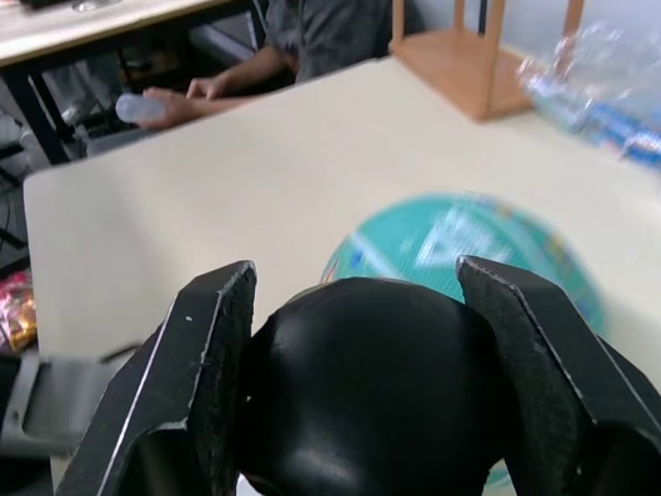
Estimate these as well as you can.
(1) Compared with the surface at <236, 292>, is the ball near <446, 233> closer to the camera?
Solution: no
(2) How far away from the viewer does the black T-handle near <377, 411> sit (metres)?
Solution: It's about 0.070 m away.
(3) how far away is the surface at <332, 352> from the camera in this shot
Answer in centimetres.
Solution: Somewhere near 7.5 cm.
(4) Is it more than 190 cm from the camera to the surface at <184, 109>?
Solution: no
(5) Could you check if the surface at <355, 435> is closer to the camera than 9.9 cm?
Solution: yes
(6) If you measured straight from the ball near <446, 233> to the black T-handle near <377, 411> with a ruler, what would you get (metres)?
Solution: Roughly 0.210 m.
